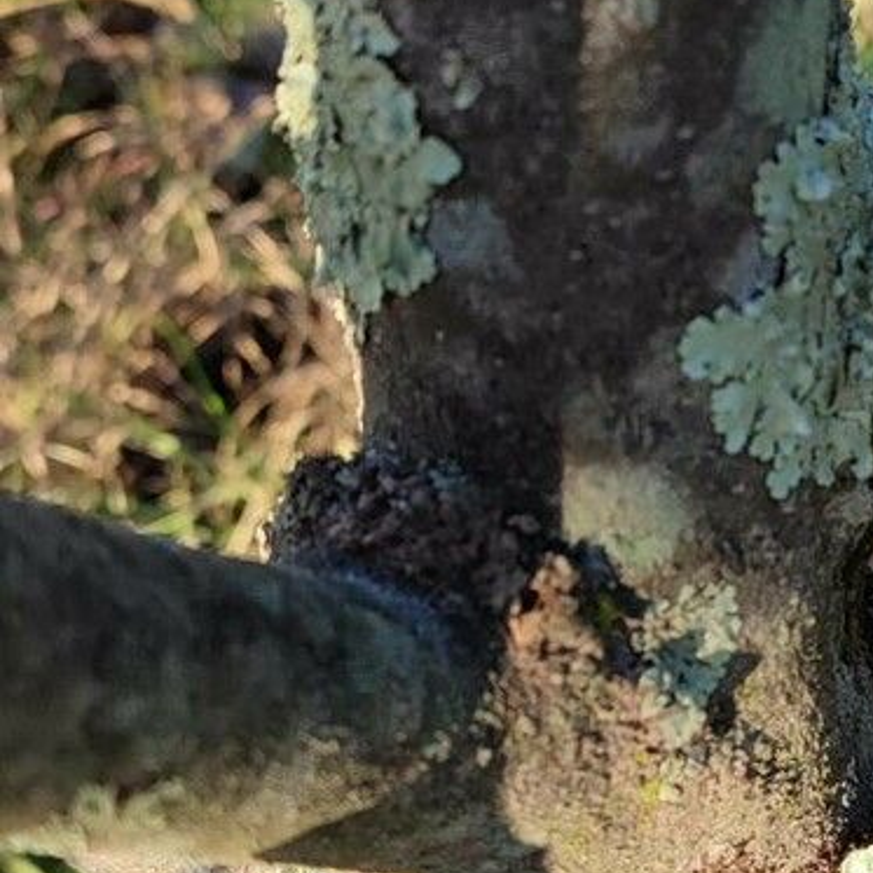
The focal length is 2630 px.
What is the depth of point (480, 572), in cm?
34.5
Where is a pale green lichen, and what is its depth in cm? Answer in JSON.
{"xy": [850, 286], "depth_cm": 35.8}
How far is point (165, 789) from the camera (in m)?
0.317
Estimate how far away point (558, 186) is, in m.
0.334
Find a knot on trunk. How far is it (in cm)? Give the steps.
Position in the image: (406, 532)
Endpoints: (284, 497), (532, 567)
Size in pixels = √((532 − 284)² + (567 − 497)²) = 258 px
Real size ≈ 3.4 cm
Distance = focal length × real size ÷ size in pixels = 2630 × 3.4 ÷ 258 = 34.7 cm
